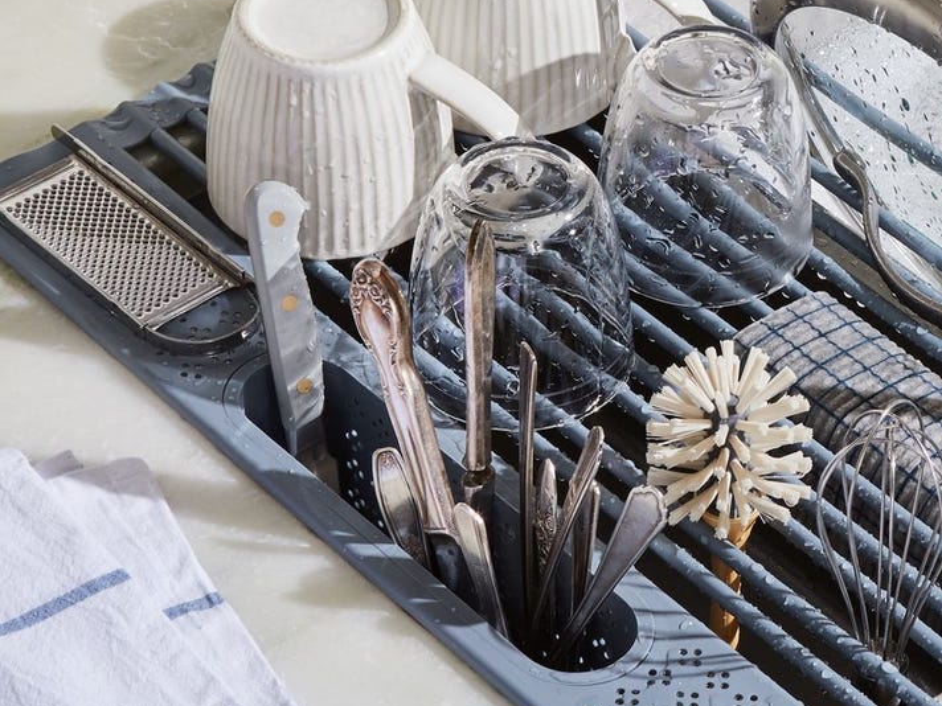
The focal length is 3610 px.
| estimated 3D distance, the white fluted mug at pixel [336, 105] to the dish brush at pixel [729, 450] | 19 centimeters |
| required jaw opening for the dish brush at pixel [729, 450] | 5 centimeters |
